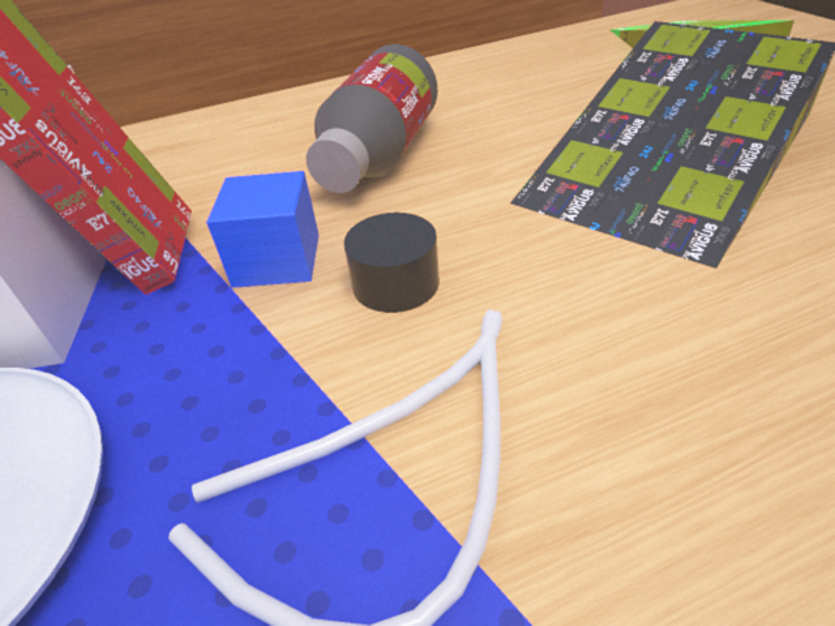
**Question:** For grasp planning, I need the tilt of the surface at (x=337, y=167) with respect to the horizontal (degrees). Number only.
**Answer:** 90

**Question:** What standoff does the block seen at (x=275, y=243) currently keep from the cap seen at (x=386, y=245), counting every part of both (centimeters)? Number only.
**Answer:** 2

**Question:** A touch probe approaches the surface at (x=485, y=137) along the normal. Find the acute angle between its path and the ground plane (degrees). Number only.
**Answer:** 90

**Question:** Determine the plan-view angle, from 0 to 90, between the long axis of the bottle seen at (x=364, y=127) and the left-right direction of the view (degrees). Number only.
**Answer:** 73

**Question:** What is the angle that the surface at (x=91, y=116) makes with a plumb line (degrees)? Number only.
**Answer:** 19

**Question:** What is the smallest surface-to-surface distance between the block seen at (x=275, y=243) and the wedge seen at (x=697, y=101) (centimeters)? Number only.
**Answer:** 10

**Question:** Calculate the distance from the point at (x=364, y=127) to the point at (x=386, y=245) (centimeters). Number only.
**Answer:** 9

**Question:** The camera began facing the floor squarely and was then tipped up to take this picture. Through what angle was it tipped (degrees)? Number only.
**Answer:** 48

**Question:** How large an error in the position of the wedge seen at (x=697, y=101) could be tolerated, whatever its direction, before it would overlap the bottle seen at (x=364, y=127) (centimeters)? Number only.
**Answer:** 7

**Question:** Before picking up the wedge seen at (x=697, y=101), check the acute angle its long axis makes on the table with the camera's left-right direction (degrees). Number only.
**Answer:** 52

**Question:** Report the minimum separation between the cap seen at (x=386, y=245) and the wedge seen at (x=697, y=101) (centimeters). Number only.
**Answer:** 7

